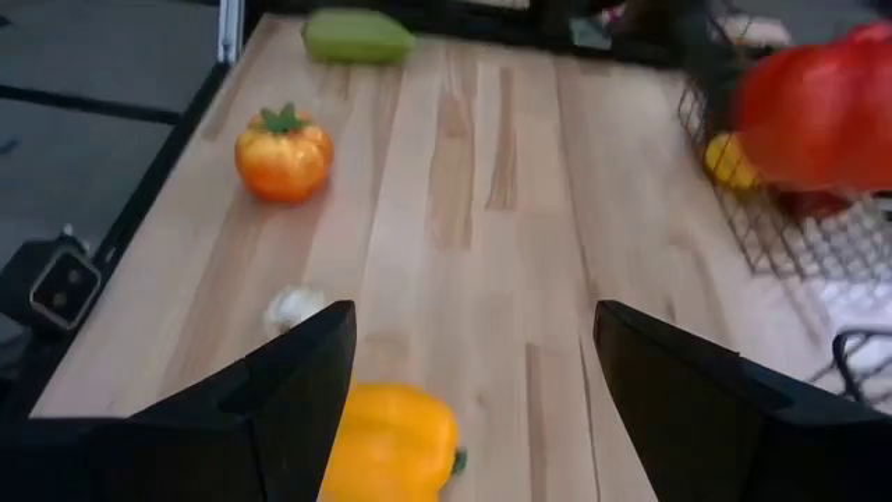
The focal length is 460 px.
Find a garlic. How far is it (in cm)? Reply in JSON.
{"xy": [298, 301], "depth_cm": 29.9}
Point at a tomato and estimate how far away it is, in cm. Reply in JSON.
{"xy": [283, 145], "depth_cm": 35.9}
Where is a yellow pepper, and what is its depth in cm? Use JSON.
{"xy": [397, 455], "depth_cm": 23.0}
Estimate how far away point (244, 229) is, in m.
0.379
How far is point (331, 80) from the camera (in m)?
0.509
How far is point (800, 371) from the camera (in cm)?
36.4
